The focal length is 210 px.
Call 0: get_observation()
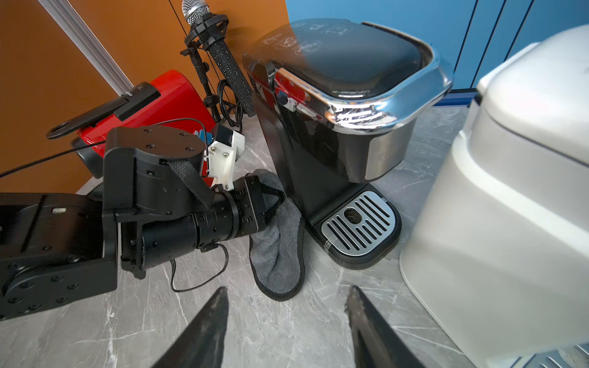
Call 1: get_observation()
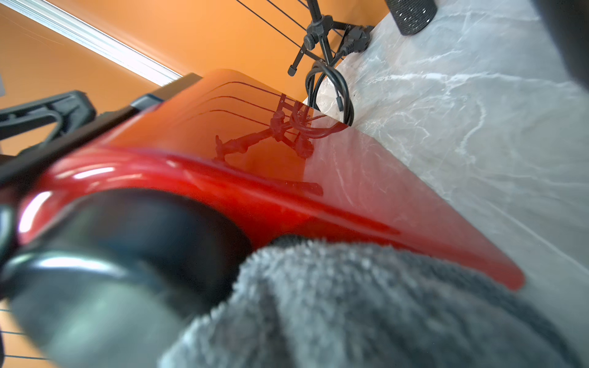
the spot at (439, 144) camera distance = 172 mm
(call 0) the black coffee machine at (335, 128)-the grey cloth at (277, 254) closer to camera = the black coffee machine
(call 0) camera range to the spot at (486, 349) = 178 mm
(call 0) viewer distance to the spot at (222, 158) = 285 mm
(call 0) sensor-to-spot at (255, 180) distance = 265 mm
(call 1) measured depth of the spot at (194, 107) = 97 mm
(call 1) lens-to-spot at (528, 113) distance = 128 mm
